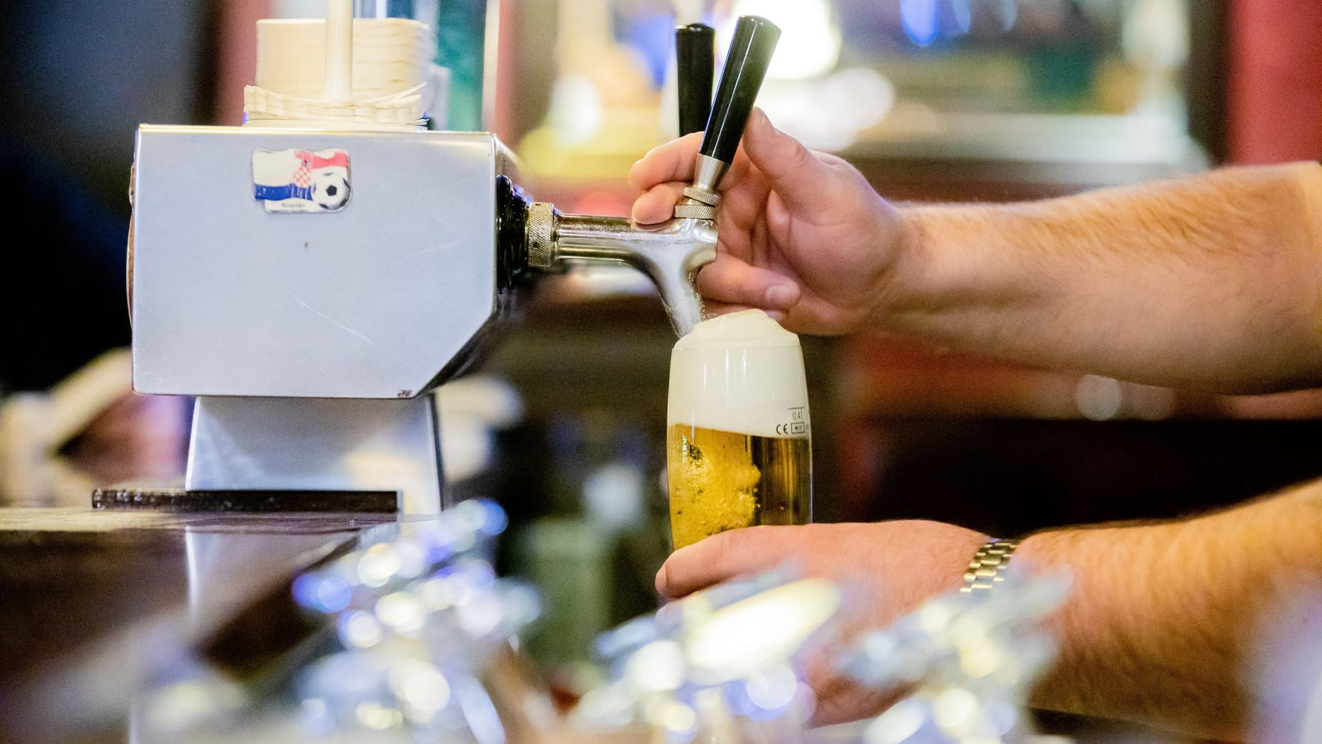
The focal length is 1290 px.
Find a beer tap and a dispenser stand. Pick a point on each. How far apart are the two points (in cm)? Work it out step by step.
Beer tap: at (701, 202), depth: about 65.0 cm
Dispenser stand: at (319, 448), depth: about 68.7 cm
Offset in the image plane: about 23.9 cm
Depth offset = 68.7 - 65.0 = 3.7 cm
Distance = sqrt(offset in the image plane^2 + depth offset^2) = sqrt(23.9^2 + 3.7^2) = 24.2 cm
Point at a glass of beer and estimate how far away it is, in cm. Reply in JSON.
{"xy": [738, 429], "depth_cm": 56.3}
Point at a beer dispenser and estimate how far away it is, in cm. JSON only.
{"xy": [359, 291], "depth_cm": 63.4}
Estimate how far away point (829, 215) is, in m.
0.772
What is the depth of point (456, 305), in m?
0.637
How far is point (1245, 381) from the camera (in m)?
0.897
